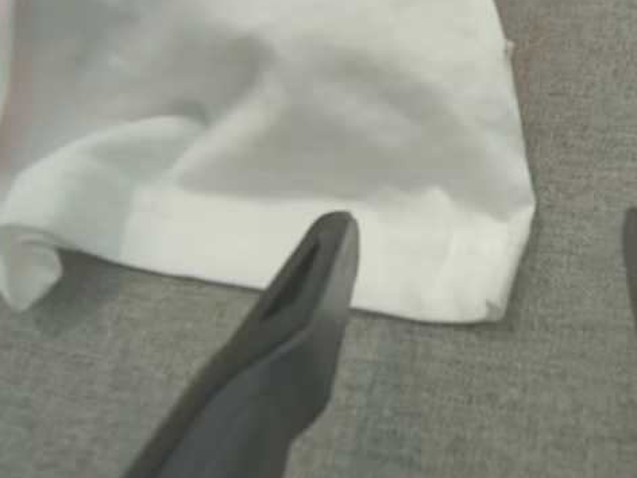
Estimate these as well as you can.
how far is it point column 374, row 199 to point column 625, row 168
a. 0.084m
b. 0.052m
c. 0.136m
b
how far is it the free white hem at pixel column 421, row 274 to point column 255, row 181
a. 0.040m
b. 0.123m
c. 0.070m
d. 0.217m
a
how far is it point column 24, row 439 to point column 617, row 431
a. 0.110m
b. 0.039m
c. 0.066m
a
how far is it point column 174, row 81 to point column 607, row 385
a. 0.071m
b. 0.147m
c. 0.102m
c
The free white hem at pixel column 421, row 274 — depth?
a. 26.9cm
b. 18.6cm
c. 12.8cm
c
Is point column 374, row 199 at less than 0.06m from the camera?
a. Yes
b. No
b
